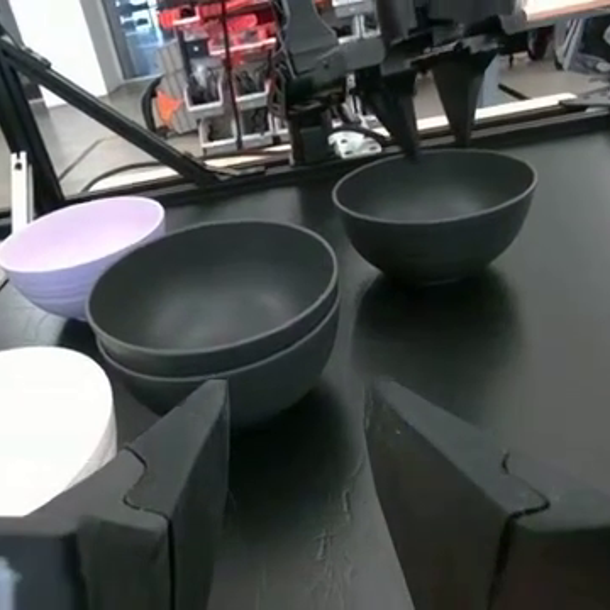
[request] What's the forward offset of the lavender bowl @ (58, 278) from the fingertips along the tool axis? Reply in plain English.
[reply] The forward distance from the fingertips along the gripper's axis to the lavender bowl is 30.7 centimetres.
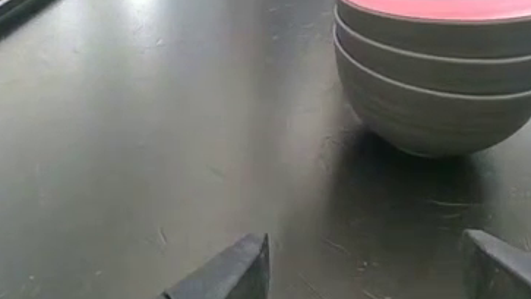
[request] What's the forward offset of the pink bowl @ (527, 2) from the fingertips along the tool axis? Reply in plain English.
[reply] The forward distance from the fingertips along the gripper's axis to the pink bowl @ (527, 2) is 14.4 centimetres.
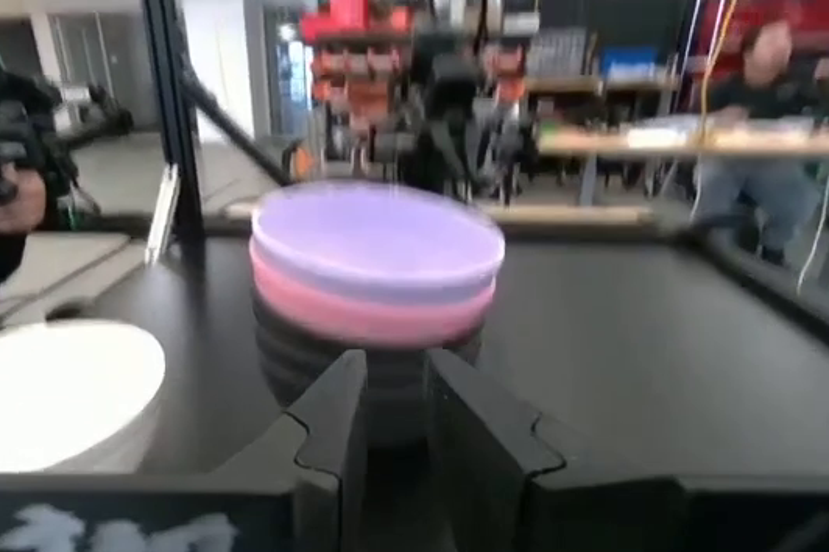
[request] What's the forward offset of the pink bowl @ (348, 320) from the fingertips along the tool axis? Reply in plain English.
[reply] The forward distance from the fingertips along the gripper's axis to the pink bowl @ (348, 320) is 12.6 centimetres.
